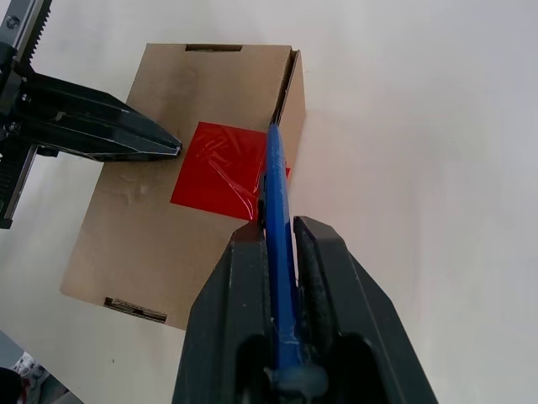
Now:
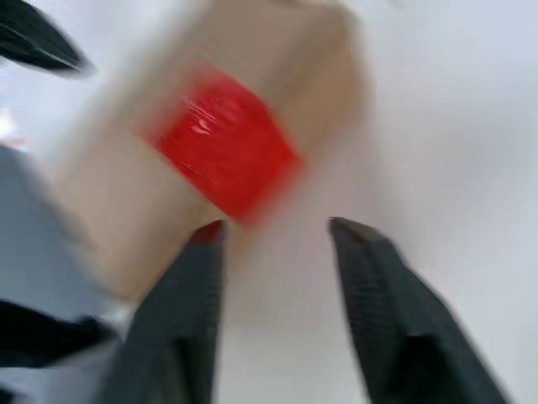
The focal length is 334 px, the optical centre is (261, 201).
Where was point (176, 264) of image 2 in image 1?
on the gripper
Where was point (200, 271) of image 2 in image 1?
on the gripper
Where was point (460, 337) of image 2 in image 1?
on the gripper
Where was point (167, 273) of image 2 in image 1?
on the gripper
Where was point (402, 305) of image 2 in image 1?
on the gripper
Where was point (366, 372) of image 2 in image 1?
on the gripper
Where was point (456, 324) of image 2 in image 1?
on the gripper
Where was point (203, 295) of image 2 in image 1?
on the gripper
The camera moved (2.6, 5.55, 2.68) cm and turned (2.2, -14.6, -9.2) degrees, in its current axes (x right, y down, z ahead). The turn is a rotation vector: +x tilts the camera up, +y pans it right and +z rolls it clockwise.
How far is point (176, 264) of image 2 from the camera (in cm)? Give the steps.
In image 1: it moves with the camera, so can't triangulate
Estimated depth: about 7.0 cm
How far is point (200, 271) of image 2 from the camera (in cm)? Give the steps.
In image 1: it moves with the camera, so can't triangulate
Estimated depth: about 6.8 cm
